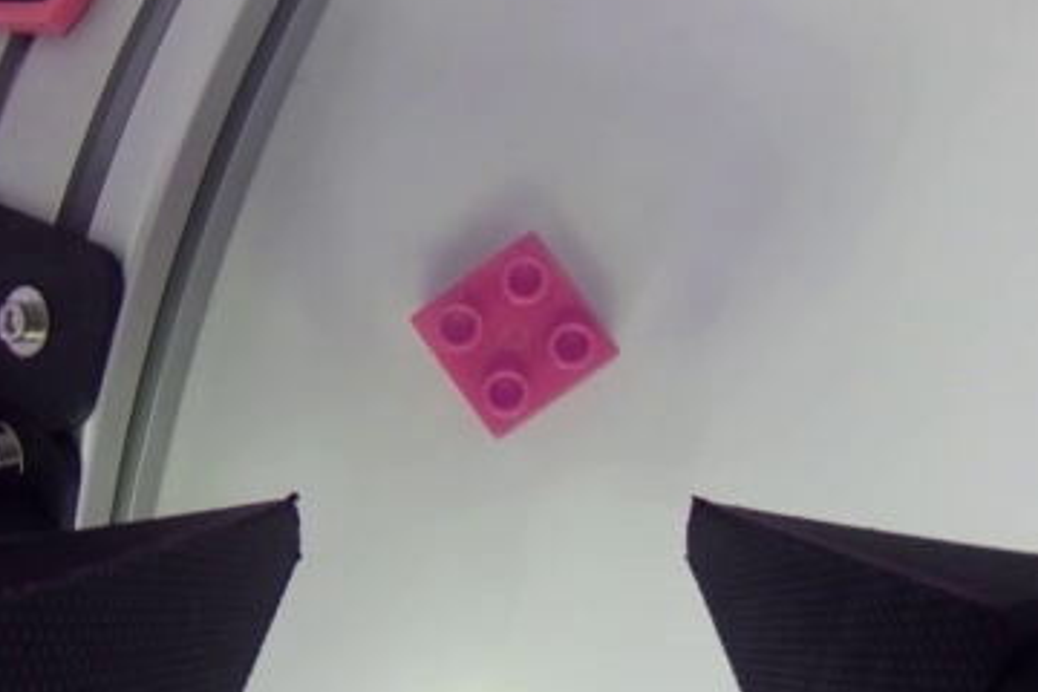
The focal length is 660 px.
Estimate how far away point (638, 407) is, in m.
0.15
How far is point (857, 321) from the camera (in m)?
0.15
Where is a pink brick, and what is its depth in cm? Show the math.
Position in the image: (514, 333)
Edge pixels: (469, 271), (557, 396)
Size in pixels = √((557 − 469)² + (396 − 271)²) = 153 px
True size ≈ 3.2 cm
Distance from the camera = focal length × true size / size in pixels = 660 × 3.2 / 153 = 13.8 cm
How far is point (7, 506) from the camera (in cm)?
10.5
